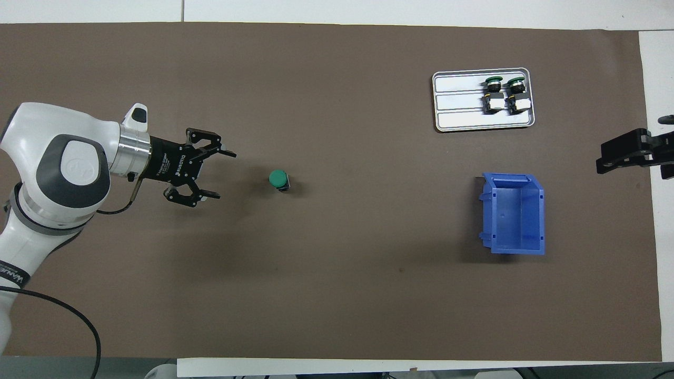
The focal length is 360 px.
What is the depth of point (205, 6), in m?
0.889
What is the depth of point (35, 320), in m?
0.817
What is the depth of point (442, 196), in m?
0.850
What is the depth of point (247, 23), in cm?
88.7
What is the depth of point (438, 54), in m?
0.884
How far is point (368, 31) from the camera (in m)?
0.883
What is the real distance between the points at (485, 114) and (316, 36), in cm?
45.1
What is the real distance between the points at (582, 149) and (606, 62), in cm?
22.5
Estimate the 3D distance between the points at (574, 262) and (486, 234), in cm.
23.6
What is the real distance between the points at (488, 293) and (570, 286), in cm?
19.2
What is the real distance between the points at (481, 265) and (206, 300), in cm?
64.0
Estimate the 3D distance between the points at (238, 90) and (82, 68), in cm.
38.4
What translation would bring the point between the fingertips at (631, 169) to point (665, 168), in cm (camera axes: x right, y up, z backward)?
4.3, 0.1, 0.7
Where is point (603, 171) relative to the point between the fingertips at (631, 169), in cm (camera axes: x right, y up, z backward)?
-4.9, -0.4, 1.3
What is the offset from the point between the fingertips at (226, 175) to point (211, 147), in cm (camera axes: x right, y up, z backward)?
-1.8, 5.3, 3.5
